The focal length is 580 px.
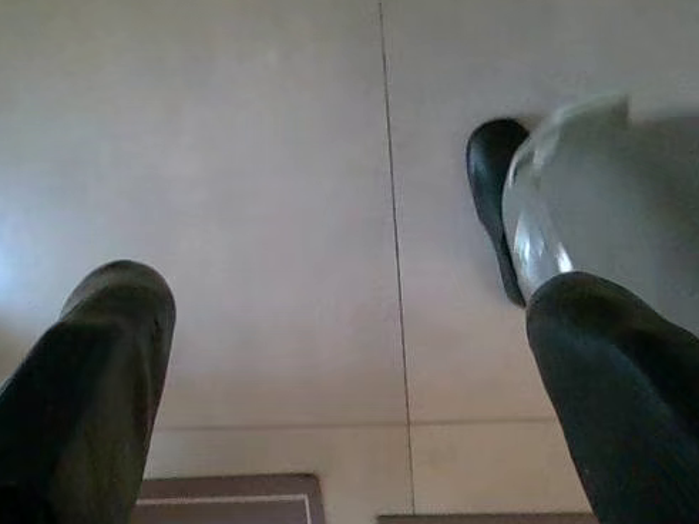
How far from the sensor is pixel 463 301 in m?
0.617

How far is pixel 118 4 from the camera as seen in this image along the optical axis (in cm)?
59.9

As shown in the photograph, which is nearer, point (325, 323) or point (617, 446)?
point (617, 446)

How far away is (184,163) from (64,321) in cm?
56.5

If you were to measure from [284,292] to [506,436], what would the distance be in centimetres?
29.0

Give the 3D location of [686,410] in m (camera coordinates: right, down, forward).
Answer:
(0.036, 0.016, 0.065)

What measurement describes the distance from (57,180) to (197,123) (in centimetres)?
17.2

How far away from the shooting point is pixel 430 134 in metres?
0.594

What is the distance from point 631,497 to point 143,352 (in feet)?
0.221

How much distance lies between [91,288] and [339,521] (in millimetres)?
656

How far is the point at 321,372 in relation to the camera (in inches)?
25.33

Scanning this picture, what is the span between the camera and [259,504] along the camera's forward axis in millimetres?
675

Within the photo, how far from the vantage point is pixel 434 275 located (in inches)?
24.22

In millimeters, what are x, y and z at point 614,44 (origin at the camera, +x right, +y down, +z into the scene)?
(250, -206, 569)

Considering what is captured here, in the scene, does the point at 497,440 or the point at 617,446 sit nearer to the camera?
the point at 617,446

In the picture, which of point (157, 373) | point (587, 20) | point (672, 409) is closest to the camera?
point (672, 409)

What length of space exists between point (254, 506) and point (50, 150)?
0.468 meters

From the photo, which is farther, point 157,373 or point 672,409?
point 157,373

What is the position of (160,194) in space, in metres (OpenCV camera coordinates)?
(-0.205, -0.073, 0.619)

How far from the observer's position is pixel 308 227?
0.615 m

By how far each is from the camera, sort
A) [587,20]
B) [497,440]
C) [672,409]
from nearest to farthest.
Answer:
[672,409], [587,20], [497,440]

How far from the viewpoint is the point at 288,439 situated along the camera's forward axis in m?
0.660

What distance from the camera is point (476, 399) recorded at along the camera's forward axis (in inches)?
25.16
